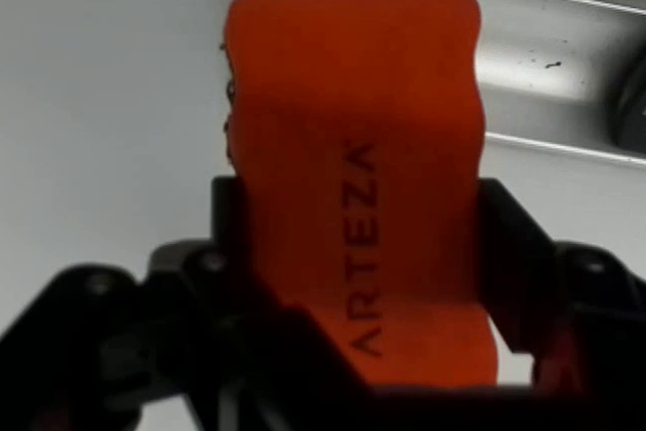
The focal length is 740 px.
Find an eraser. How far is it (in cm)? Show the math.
Position in the image: (358, 119)
Edges: (244, 195), (476, 184)
Span in pixels = √((476 - 244)² + (195 - 184)²) = 232 px
Real span ≈ 4.9 cm
Depth = focal length × real span / span in pixels = 740 × 4.9 / 232 = 15.6 cm
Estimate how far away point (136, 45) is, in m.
0.321
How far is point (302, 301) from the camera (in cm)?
15.3
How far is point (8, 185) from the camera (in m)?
0.332
